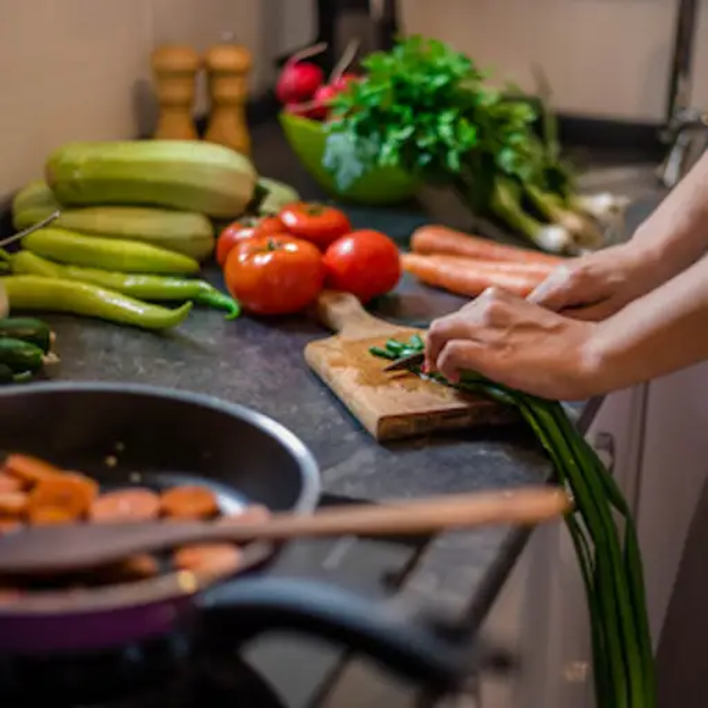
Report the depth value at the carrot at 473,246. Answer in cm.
174.4 cm
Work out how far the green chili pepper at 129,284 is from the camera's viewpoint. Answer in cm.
161.1 cm
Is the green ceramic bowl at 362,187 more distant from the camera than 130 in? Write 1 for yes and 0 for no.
0
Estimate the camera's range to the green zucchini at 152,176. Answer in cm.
169.2 cm
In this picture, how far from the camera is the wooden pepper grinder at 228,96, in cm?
197.2 cm
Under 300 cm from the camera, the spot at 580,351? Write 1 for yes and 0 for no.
1
